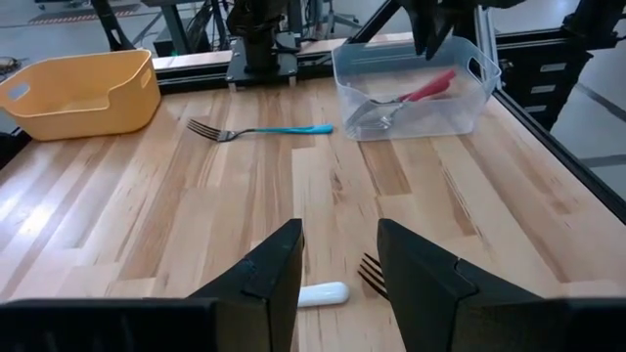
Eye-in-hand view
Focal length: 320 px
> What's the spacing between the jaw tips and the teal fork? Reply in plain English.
394 mm from the fingertips.
